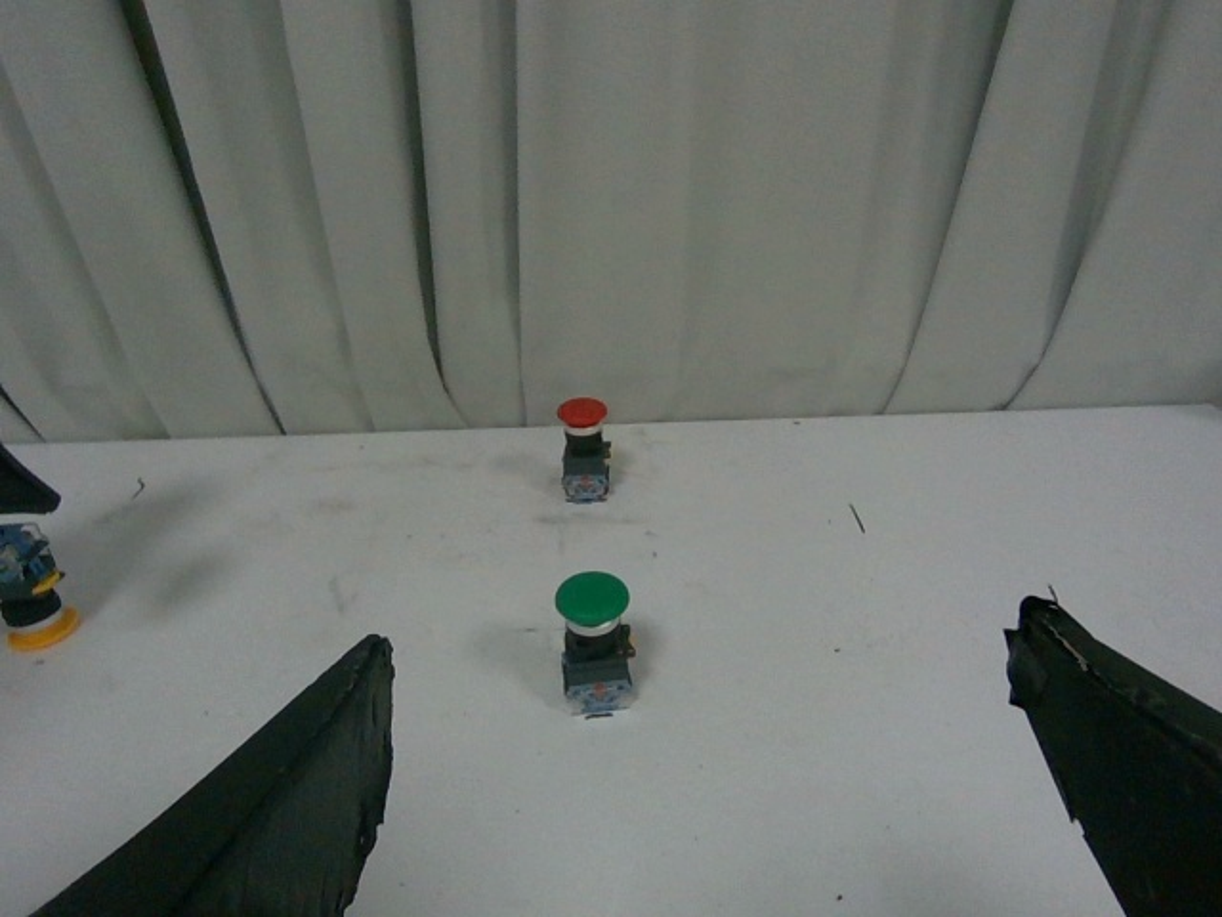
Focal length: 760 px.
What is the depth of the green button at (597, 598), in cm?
38.5
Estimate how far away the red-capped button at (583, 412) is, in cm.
57.0
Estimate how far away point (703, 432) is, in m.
0.69
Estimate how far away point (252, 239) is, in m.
0.59
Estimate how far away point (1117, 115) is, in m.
0.56
